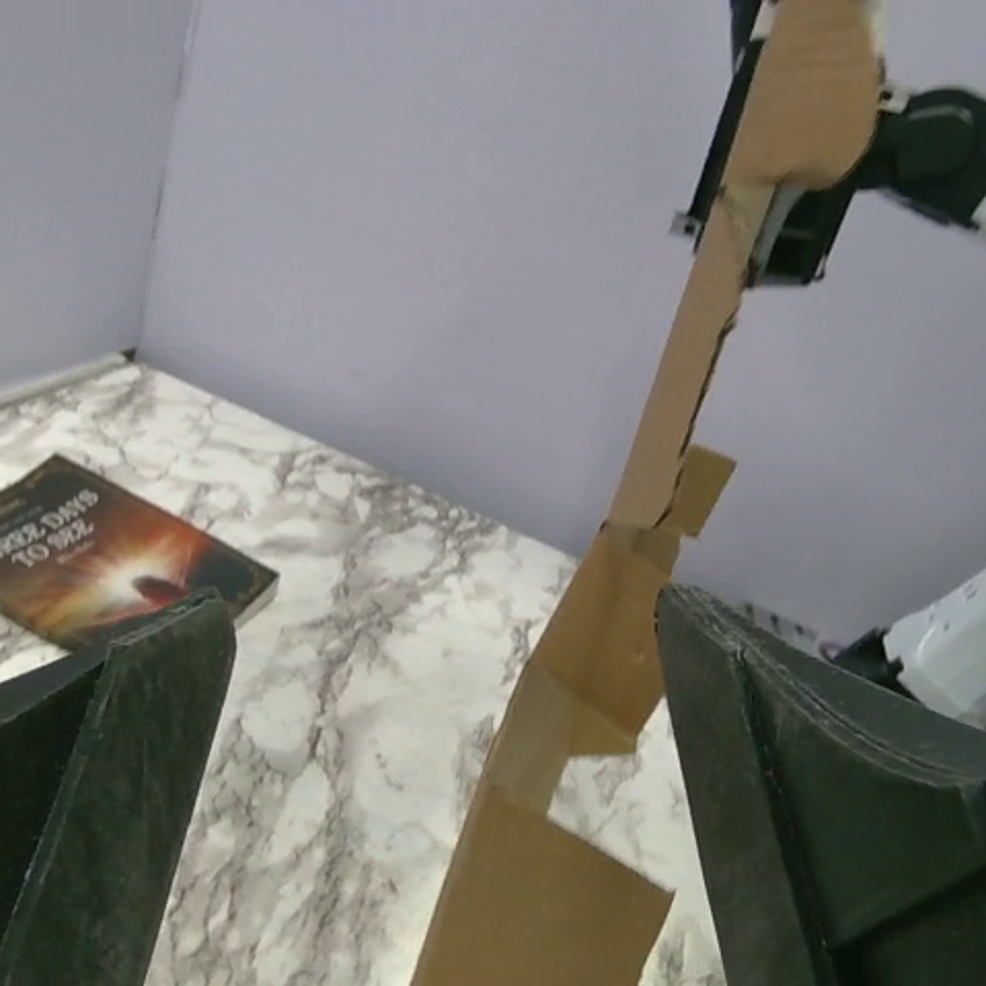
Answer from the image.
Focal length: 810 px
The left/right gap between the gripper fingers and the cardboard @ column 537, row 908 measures 20 millimetres to the right.
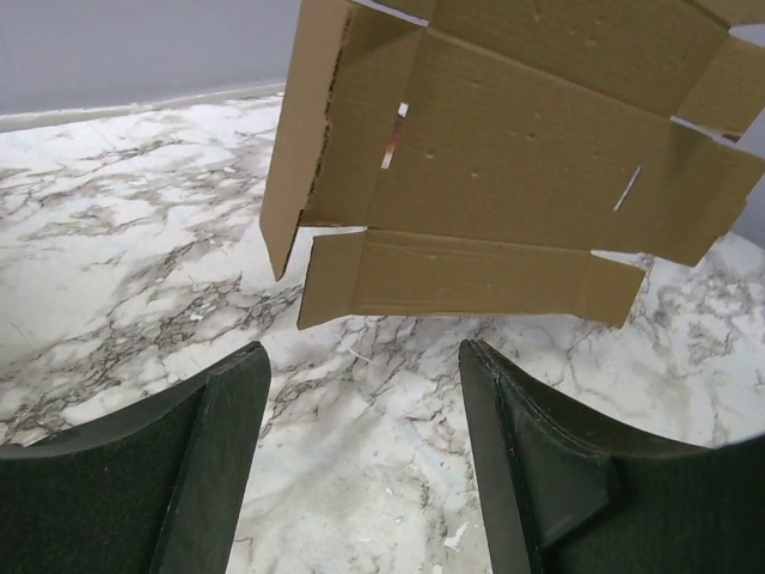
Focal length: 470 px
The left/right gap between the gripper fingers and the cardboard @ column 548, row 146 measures 88 millimetres to the right.
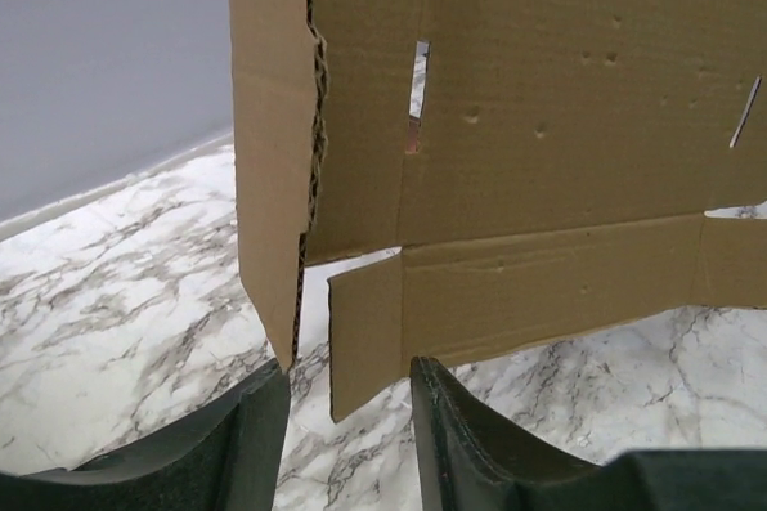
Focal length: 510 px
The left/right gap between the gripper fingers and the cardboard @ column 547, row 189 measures 70 millimetres to the right.
